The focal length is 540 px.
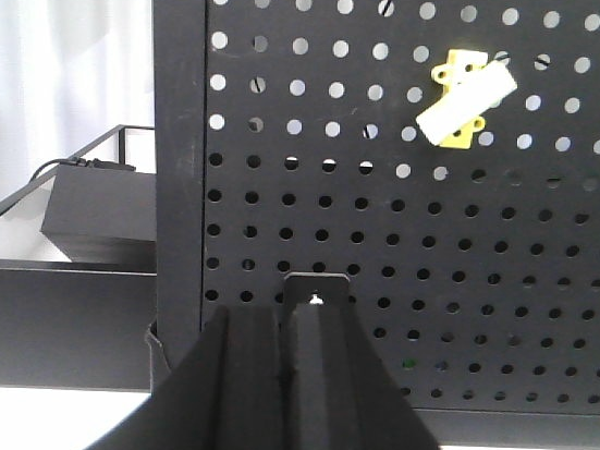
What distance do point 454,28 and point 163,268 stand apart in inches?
6.14

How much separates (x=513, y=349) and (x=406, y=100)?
0.430 feet

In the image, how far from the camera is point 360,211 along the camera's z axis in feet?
0.764

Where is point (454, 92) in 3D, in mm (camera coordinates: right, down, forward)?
(58, -50, 204)

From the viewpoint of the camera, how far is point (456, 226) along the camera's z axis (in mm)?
237

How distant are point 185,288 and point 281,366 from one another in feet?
0.521

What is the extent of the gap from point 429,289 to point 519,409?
83 mm

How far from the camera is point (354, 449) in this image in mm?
68

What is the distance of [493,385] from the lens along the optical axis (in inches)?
10.58

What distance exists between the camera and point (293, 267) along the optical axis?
0.241m

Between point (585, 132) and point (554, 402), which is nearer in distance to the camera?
point (585, 132)

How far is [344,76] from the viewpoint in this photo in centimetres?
21.2

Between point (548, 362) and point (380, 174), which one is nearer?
point (380, 174)

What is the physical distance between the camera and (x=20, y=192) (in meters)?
0.409

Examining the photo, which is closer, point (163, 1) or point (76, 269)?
point (163, 1)

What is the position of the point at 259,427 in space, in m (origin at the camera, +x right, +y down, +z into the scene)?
(-0.005, 0.027, 0.074)

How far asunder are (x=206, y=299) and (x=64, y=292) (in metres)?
0.084

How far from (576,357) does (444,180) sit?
4.49 inches

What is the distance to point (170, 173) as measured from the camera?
0.727 ft

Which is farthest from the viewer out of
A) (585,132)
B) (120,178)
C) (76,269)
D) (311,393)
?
(120,178)

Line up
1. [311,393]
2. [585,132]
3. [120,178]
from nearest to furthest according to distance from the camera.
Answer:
[311,393] < [585,132] < [120,178]

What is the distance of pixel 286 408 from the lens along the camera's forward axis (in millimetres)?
81

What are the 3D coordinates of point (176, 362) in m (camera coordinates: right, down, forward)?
(-0.058, 0.065, 0.257)
